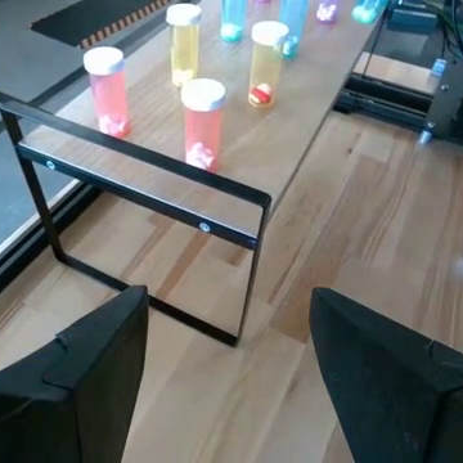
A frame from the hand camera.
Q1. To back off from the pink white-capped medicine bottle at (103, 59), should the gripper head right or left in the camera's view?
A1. Right.

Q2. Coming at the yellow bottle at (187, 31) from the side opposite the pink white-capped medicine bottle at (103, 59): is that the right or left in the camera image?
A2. Right.

